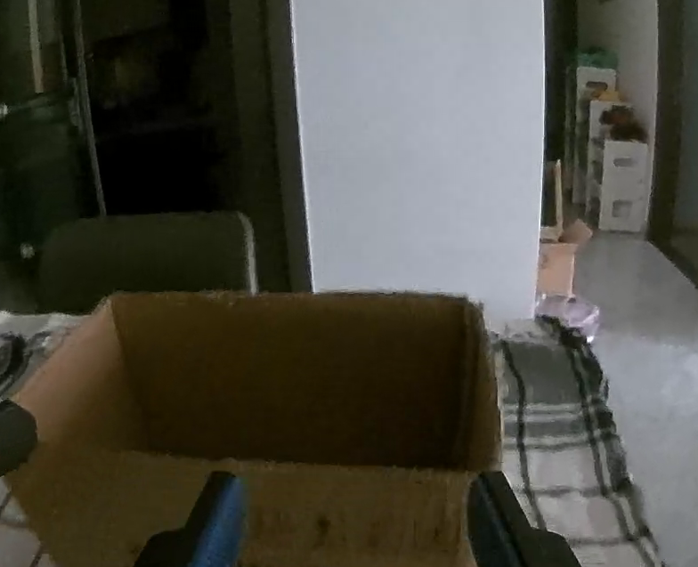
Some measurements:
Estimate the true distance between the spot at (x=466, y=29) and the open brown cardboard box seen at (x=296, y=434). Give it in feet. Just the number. 3.7
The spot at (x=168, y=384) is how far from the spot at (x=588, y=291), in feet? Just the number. 7.9
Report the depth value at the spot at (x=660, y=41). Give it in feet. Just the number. 8.7
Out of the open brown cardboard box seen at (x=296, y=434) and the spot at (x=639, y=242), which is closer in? open brown cardboard box seen at (x=296, y=434)
